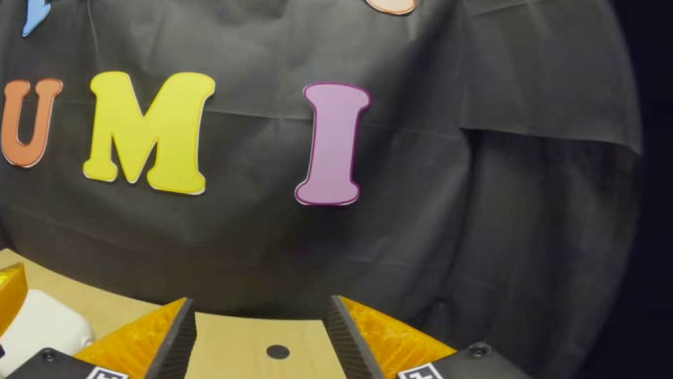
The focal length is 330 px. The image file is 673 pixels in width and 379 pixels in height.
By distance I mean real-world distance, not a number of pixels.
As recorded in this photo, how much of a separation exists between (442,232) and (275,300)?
0.50 meters

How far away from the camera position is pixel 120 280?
25.30 inches

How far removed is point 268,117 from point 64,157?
560 mm

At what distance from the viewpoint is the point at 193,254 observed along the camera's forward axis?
67.6cm

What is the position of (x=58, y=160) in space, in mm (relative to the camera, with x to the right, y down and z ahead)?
(-712, -68, 566)

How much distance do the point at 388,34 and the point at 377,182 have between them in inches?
17.43

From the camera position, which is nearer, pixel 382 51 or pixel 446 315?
pixel 382 51

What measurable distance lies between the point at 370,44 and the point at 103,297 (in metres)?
1.03

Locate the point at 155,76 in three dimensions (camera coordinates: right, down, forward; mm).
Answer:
(-425, -309, 608)

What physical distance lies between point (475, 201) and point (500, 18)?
61.9 cm

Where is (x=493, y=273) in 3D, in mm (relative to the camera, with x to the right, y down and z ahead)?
(454, 269, 772)

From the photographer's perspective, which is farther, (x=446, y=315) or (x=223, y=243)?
(x=446, y=315)

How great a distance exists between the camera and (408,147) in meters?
0.79

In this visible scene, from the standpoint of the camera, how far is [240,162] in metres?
0.67

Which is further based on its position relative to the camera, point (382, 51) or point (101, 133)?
point (382, 51)

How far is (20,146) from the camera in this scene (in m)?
0.53

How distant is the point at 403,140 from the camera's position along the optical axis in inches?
30.96

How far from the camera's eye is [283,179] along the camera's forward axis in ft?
2.27

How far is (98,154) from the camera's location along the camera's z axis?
23.23 inches

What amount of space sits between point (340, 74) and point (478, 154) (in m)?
0.48

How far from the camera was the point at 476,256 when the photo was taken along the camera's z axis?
828 mm
